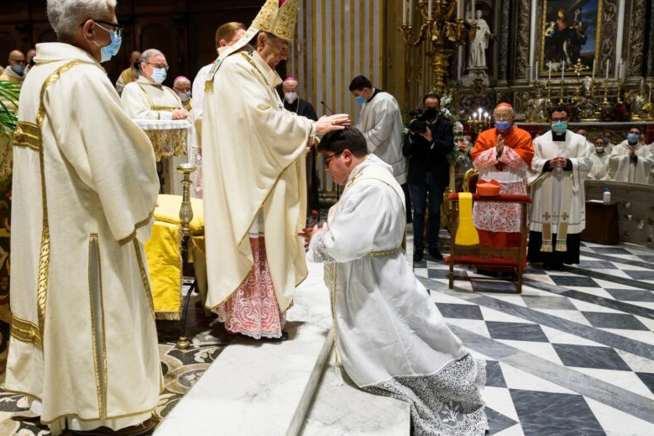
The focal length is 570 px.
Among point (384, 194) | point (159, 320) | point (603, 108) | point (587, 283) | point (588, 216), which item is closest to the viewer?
point (384, 194)

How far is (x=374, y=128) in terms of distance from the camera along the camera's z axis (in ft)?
21.3

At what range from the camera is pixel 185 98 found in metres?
7.39

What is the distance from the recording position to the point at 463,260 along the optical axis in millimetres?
5525

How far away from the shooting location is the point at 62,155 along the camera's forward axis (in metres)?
2.06

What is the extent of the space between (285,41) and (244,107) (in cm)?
46

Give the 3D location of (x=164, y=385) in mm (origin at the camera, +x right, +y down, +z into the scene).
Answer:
(-805, 829, 2814)

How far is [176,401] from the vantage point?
265 centimetres

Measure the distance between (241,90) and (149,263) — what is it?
1162mm

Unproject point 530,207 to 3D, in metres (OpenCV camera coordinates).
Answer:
(2.25, -0.11, 6.49)

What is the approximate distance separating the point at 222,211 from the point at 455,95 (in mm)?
10944

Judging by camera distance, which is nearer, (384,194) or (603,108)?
(384,194)

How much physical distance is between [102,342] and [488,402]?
2270 mm

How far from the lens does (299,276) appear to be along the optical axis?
3501 millimetres

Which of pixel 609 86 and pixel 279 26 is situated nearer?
pixel 279 26

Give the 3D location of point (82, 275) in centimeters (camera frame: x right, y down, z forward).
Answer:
(-91, 22, 209)

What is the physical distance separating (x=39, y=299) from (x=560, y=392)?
296 cm

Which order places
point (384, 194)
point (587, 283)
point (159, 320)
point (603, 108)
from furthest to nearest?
point (603, 108) > point (587, 283) > point (159, 320) > point (384, 194)

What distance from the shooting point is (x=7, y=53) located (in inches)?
386

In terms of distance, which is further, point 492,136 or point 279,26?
point 492,136

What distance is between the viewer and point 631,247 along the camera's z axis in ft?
25.5

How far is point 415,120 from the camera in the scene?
6.25 metres

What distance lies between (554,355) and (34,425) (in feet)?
10.8
